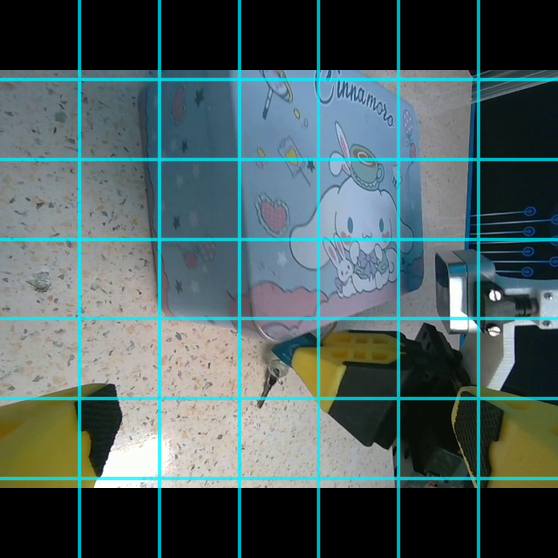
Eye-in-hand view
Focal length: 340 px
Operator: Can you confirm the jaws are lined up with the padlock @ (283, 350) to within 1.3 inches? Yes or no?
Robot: No
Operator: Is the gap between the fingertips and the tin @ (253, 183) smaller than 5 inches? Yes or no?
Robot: Yes
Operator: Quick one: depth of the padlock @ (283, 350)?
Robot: 9.0 inches
